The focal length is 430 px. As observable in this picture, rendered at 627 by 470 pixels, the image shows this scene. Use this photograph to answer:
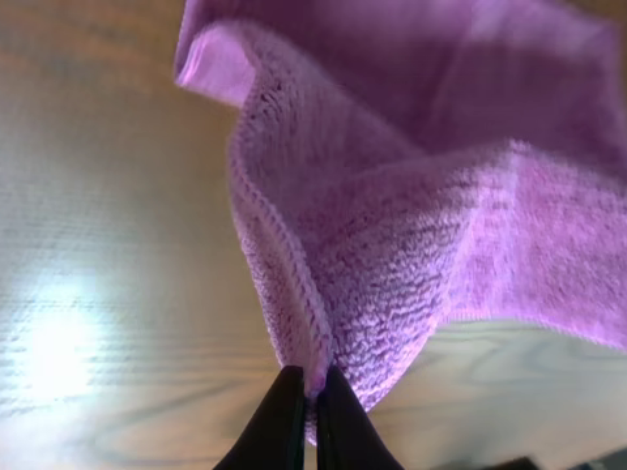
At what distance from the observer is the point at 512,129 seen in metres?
0.294

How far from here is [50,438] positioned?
0.249 meters

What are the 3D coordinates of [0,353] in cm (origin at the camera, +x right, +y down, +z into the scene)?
(-16.3, 6.1, 21.6)

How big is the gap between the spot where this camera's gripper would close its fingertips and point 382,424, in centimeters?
33.9

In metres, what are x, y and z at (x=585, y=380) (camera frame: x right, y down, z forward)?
(0.357, 0.191, 0.556)

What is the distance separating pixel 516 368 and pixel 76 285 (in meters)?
0.438

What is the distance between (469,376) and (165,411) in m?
0.295

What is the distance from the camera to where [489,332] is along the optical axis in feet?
1.328

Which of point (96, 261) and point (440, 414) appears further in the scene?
point (440, 414)

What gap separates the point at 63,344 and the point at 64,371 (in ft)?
0.064

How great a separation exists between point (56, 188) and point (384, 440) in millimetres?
360

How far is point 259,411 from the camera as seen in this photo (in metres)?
0.071

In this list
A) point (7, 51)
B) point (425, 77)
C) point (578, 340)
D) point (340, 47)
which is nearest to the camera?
point (7, 51)

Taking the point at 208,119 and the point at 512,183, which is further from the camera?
the point at 208,119

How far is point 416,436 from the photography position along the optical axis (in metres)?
0.431

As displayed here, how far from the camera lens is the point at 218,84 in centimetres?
20.4

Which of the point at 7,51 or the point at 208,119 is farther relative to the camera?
the point at 208,119

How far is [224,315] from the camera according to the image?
0.266 meters

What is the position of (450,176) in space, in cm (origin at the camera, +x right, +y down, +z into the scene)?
(5.1, -2.2, 16.0)

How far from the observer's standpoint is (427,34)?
0.795 feet

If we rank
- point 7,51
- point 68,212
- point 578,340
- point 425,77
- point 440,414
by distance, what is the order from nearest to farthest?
1. point 7,51
2. point 68,212
3. point 425,77
4. point 440,414
5. point 578,340

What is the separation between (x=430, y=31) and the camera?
24.2cm

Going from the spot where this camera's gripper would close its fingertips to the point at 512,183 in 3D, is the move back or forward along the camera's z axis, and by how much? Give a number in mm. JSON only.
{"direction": "forward", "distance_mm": 80}

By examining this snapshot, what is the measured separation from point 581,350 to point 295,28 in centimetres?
51.2

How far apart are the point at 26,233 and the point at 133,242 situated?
0.048 m

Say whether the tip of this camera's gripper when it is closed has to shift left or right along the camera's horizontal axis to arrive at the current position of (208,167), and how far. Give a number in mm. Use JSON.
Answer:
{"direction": "left", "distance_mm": 53}

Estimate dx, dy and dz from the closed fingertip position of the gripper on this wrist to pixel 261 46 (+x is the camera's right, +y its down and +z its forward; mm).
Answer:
(-20, -117, 90)
